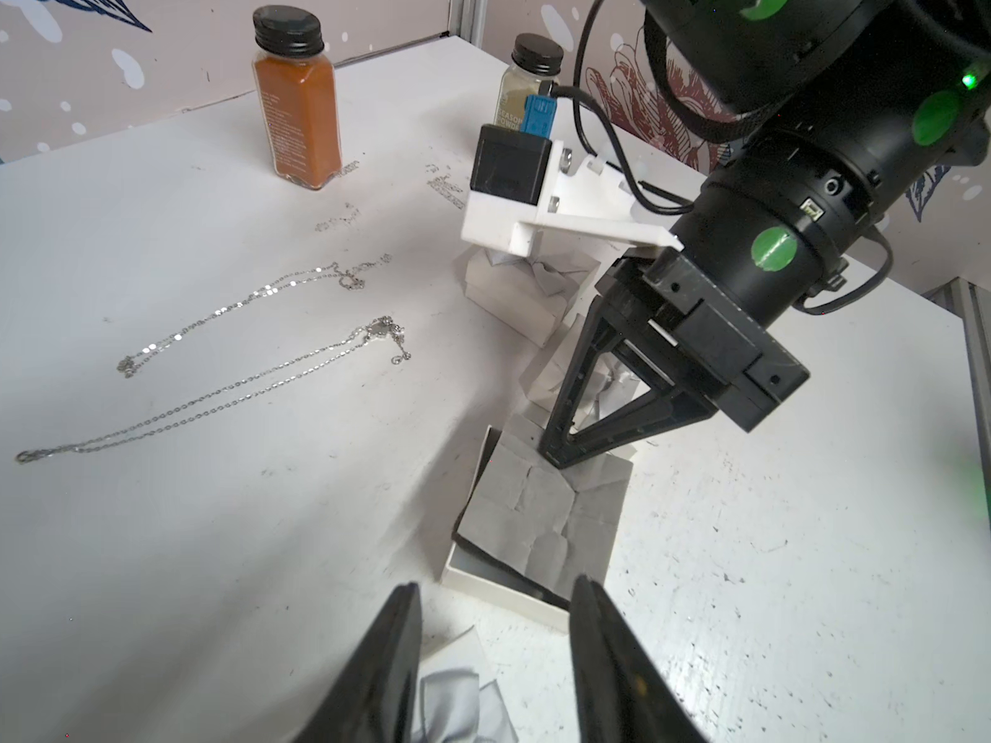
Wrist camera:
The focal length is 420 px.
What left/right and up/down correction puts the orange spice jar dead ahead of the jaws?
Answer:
141 mm left, 105 mm up
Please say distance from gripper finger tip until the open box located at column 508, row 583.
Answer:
106 mm
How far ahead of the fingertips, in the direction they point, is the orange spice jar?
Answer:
282 mm
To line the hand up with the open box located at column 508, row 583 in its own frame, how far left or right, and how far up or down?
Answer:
6 mm right, 82 mm down
